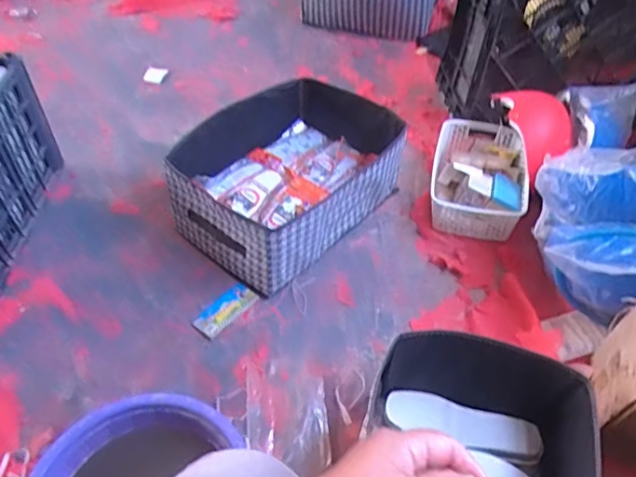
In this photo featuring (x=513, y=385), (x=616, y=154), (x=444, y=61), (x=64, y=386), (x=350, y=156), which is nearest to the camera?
(x=513, y=385)

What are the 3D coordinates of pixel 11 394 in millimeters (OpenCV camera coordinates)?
(-512, 261, 905)

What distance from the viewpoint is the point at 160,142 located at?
1.368 meters

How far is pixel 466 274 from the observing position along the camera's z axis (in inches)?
42.27

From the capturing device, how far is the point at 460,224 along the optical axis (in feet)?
3.740

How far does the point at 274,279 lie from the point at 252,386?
0.194 metres

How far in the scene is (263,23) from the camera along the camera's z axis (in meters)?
1.671

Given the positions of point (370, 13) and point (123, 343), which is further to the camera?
point (370, 13)

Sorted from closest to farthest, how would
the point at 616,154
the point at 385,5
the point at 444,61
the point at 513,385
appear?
the point at 513,385
the point at 616,154
the point at 444,61
the point at 385,5

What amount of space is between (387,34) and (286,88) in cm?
68.3

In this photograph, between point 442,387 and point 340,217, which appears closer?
point 442,387

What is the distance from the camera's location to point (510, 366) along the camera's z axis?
78.1 cm

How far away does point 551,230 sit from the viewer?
0.990 metres

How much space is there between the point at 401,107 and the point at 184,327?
84.8 cm

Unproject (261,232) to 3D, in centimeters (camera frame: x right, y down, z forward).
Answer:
(-9.6, -1.0, 91.0)

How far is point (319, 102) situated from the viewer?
1221 millimetres

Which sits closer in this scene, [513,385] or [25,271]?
[513,385]

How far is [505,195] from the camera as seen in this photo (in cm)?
112.2

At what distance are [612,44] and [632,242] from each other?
1.916 ft

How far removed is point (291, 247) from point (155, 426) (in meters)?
0.358

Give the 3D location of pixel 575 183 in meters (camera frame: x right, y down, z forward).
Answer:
(0.426, -0.090, 0.897)

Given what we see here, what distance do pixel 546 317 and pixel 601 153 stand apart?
341 millimetres

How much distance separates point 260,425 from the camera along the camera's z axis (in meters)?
0.871
